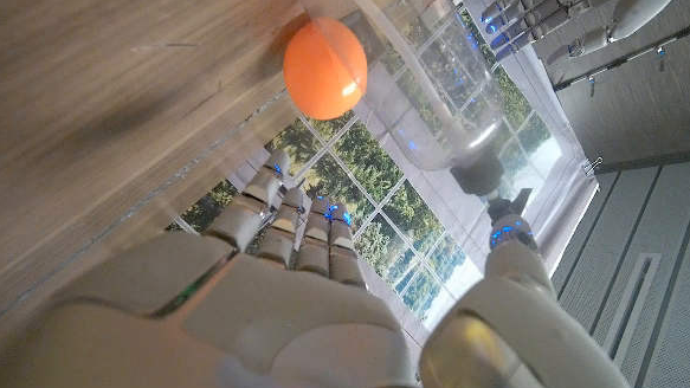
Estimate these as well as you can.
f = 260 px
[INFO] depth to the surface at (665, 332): 104.3cm
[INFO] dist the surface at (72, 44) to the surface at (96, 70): 1.8cm
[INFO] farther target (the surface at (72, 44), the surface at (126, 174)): The surface at (126, 174)
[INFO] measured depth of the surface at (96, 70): 11.6cm
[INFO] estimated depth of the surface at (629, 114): 161.4cm
